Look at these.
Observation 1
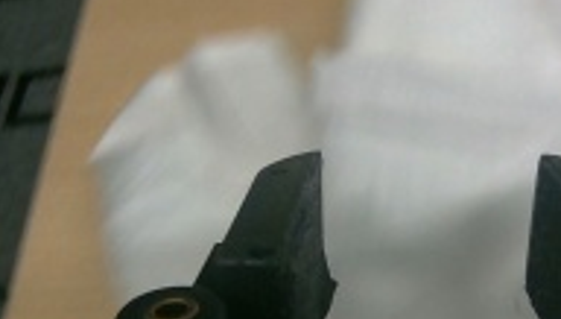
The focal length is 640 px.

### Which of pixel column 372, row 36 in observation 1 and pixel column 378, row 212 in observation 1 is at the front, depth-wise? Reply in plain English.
Between pixel column 372, row 36 in observation 1 and pixel column 378, row 212 in observation 1, the one closer to the camera is pixel column 378, row 212 in observation 1.

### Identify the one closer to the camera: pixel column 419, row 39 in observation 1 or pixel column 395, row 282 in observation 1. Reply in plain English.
For pixel column 419, row 39 in observation 1 versus pixel column 395, row 282 in observation 1, closer to the camera is pixel column 395, row 282 in observation 1.

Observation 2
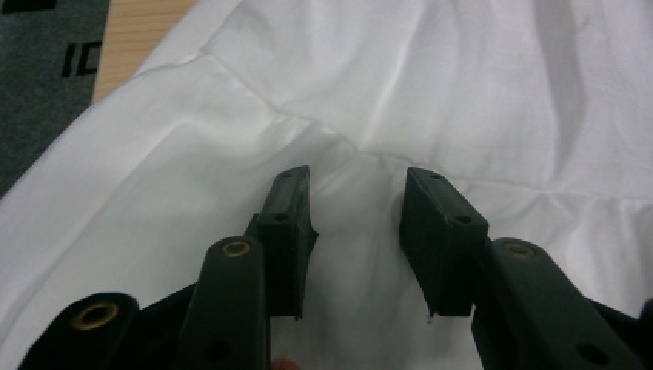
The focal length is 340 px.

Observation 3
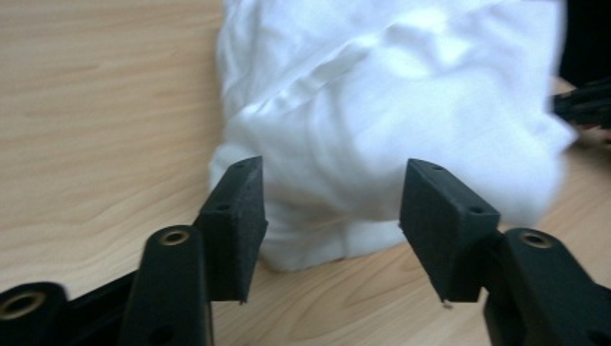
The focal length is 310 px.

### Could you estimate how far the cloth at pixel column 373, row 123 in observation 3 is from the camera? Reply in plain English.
The z-distance from the camera to the cloth at pixel column 373, row 123 in observation 3 is 4.6 in.

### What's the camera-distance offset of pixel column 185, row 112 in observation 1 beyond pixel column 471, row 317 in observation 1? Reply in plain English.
Pixel column 185, row 112 in observation 1 sits deeper in the scene than pixel column 471, row 317 in observation 1, by 2.3 in.

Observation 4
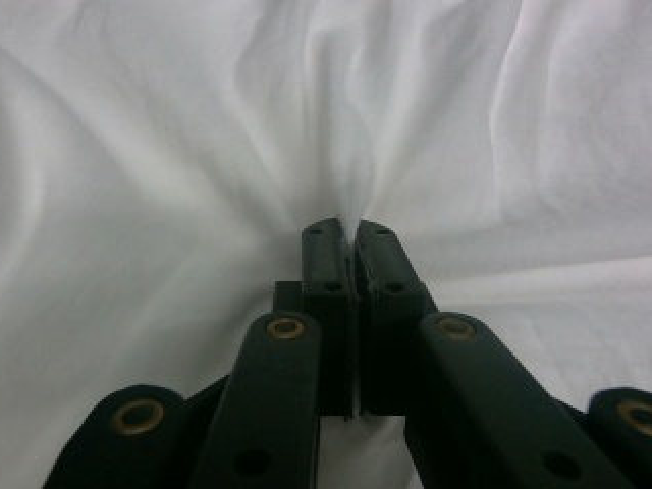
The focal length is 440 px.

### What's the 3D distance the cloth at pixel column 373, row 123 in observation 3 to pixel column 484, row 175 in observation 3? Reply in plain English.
The distance of the cloth at pixel column 373, row 123 in observation 3 from pixel column 484, row 175 in observation 3 is about 1.9 in.

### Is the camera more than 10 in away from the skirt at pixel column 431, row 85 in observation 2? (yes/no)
no

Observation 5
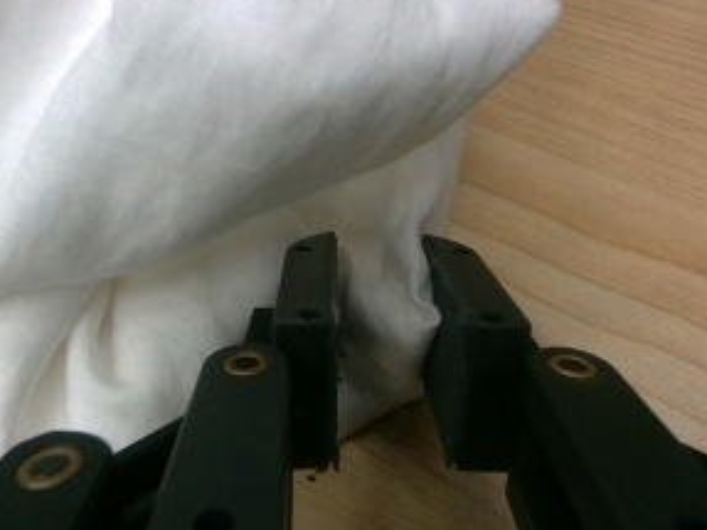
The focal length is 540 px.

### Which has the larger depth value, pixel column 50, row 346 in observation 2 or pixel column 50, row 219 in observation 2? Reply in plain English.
Of pixel column 50, row 346 in observation 2 and pixel column 50, row 219 in observation 2, the more distant from the viewpoint is pixel column 50, row 219 in observation 2.

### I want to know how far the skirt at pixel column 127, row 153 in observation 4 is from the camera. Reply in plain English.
The skirt at pixel column 127, row 153 in observation 4 lies at roughly 5.7 in from the camera.

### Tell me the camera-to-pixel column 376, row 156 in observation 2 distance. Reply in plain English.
Along the camera's viewing axis, pixel column 376, row 156 in observation 2 is 4.7 in out.

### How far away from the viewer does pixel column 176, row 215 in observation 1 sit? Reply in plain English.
Pixel column 176, row 215 in observation 1 has a depth from the camera of 7.8 in.

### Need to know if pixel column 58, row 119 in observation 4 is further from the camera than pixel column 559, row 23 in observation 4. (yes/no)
no

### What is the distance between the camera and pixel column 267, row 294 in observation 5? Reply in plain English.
Measured from the camera, pixel column 267, row 294 in observation 5 is 3.8 in away.

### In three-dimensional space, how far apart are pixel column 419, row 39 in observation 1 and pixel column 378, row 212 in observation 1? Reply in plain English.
Pixel column 378, row 212 in observation 1 lies at a distance from pixel column 419, row 39 in observation 1 of about 2.8 in.

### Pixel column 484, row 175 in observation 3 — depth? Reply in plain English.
Measured from the camera, pixel column 484, row 175 in observation 3 is 4.7 in away.

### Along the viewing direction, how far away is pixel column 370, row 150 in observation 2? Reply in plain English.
Pixel column 370, row 150 in observation 2 is at a depth of 4.7 in.

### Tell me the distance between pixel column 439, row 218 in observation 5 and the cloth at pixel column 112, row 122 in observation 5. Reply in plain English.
The real-world distance between pixel column 439, row 218 in observation 5 and the cloth at pixel column 112, row 122 in observation 5 is approximately 2.9 in.

